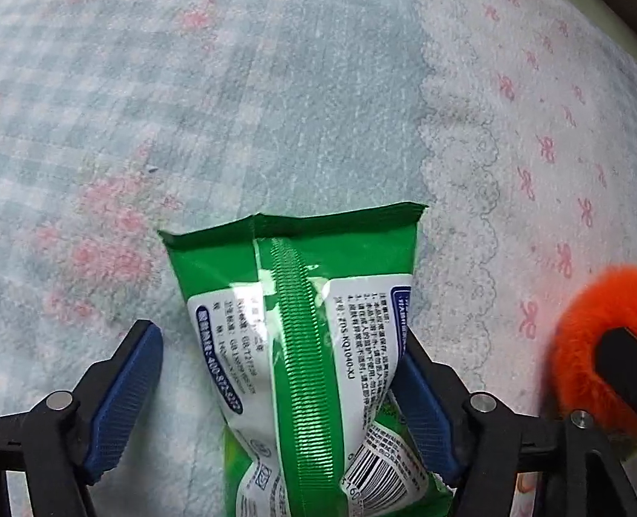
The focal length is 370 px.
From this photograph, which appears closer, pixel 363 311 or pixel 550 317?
pixel 363 311

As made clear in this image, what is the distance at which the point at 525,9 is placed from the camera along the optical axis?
18.9 centimetres

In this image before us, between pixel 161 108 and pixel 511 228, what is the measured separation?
0.152 meters

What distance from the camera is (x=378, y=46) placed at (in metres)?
0.153

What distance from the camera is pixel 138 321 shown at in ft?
0.342

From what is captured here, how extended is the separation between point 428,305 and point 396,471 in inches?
2.45

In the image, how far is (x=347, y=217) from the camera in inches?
3.92

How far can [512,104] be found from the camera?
0.164 m

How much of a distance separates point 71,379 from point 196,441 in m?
0.047

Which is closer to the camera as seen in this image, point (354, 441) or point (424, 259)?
point (354, 441)

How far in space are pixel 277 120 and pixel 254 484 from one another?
0.124 m

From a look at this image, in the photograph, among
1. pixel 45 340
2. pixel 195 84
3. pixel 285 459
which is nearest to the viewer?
pixel 285 459

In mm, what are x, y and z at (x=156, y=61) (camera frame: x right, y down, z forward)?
(-65, -81, 128)

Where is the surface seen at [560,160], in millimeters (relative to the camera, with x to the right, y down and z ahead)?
(132, -49, 165)

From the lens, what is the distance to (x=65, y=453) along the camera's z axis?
2.10 inches

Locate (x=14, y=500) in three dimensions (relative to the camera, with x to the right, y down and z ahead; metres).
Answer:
(-0.109, 0.097, 0.082)

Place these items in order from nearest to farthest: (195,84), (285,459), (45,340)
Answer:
(285,459) < (45,340) < (195,84)

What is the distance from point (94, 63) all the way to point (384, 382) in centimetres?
16.2

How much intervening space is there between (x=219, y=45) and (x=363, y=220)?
4.03 inches

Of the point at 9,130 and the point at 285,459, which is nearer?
the point at 285,459

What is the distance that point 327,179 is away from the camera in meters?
0.134

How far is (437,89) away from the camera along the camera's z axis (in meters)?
0.154

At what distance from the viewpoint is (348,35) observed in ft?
0.494
